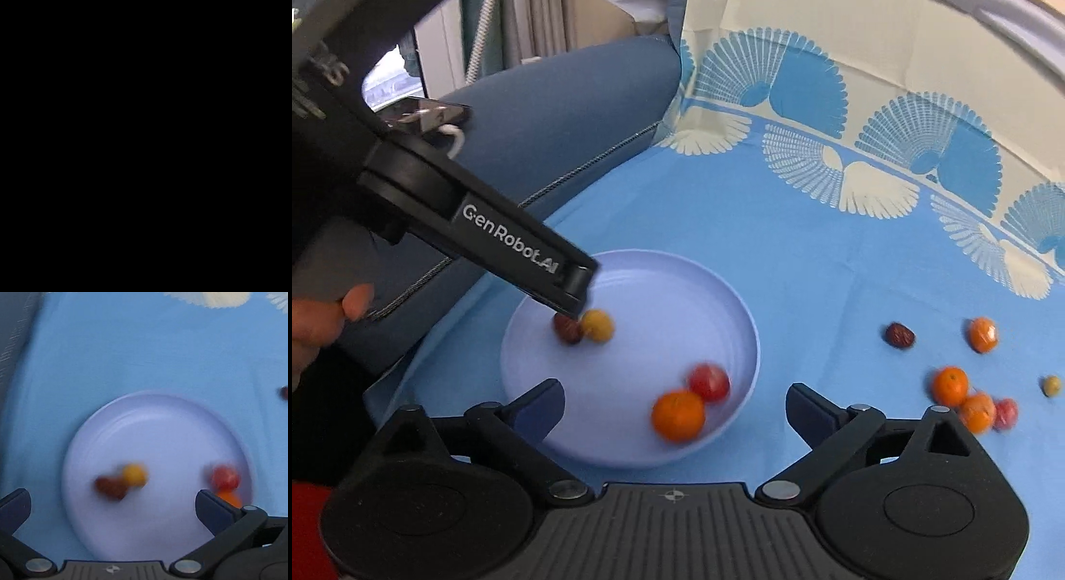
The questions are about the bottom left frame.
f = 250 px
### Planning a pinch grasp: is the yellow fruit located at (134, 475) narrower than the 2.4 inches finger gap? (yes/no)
yes

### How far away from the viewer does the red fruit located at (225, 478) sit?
From the lens, the red fruit located at (225, 478) is about 24.5 centimetres away.

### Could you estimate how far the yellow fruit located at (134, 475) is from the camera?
Relative to the camera, the yellow fruit located at (134, 475) sits at a depth of 24.4 centimetres.

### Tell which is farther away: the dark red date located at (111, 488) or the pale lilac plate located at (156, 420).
Checking the dark red date located at (111, 488) against the pale lilac plate located at (156, 420), the farther from the camera turns out to be the pale lilac plate.

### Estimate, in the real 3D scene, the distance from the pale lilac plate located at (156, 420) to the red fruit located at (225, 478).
A straight line from the pale lilac plate located at (156, 420) to the red fruit located at (225, 478) would be 10.1 centimetres long.

